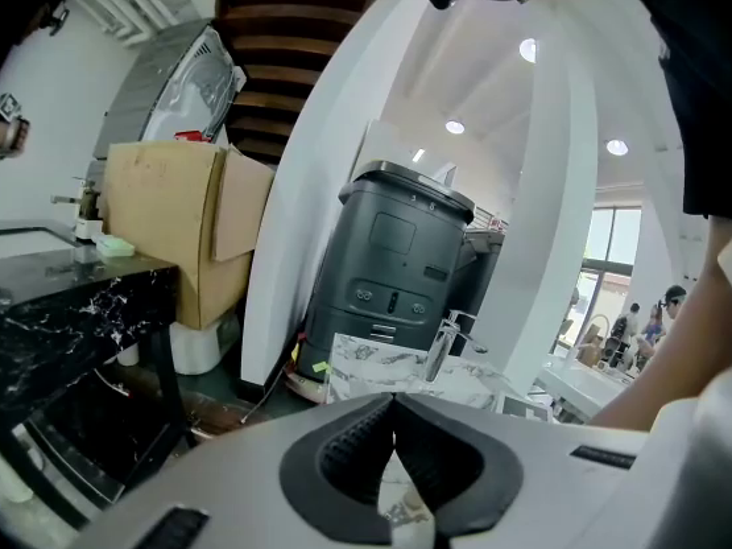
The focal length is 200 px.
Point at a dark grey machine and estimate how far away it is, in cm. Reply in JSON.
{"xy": [393, 251], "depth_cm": 71.9}
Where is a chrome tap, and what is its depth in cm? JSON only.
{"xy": [449, 329], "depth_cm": 40.3}
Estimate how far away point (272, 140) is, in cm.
163.5
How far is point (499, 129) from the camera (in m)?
3.56
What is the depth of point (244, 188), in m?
0.40
